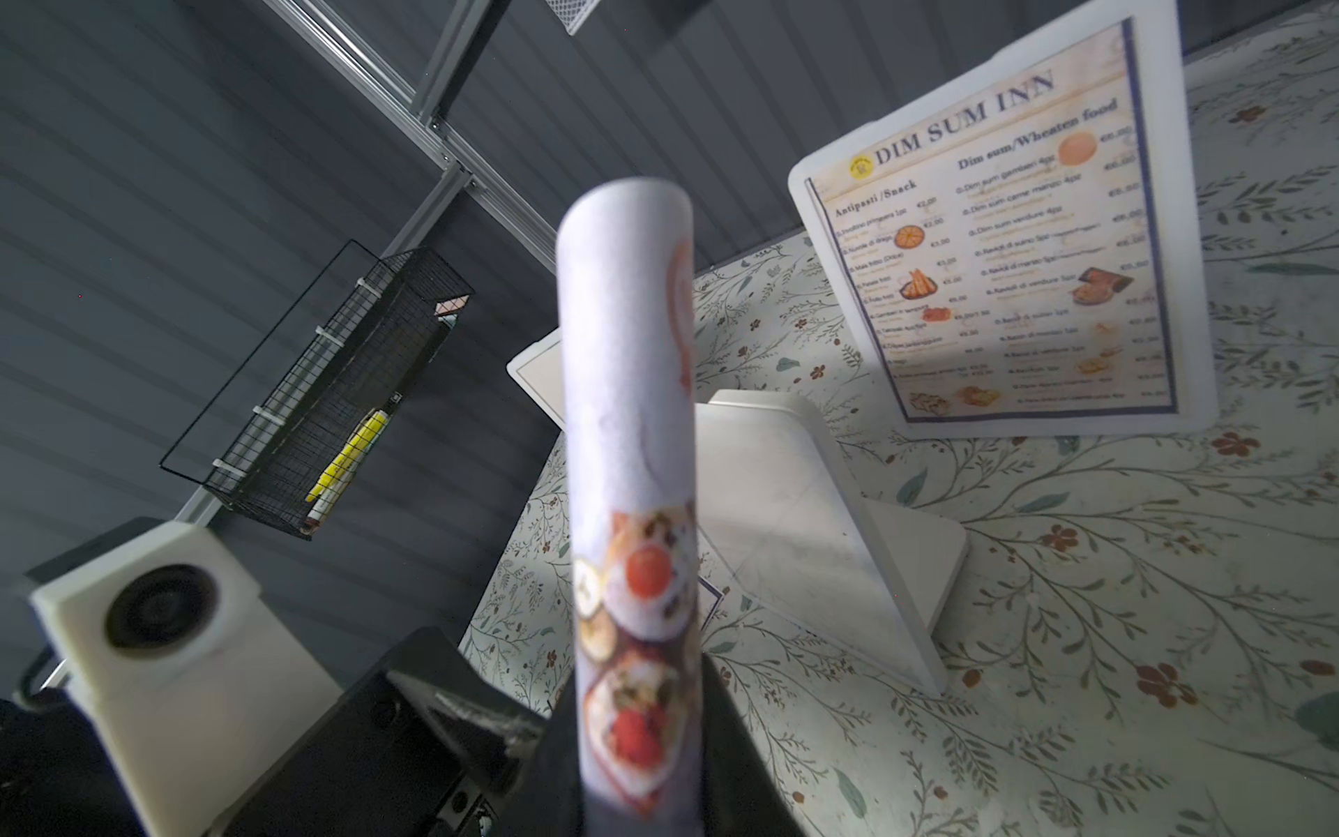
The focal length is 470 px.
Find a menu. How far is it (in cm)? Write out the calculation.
Position in the image: (987, 224)
Endpoints: (968, 96), (1006, 417)
Apparent span = sqrt((1006 - 968)^2 + (417 - 96)^2) = 323 px
Physical span: about 19.2 cm
Depth = focal length * physical span / apparent span = 470 * 19.2 / 323 = 27.9 cm
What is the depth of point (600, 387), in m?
0.07
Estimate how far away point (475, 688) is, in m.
0.15
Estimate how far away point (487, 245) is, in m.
0.84
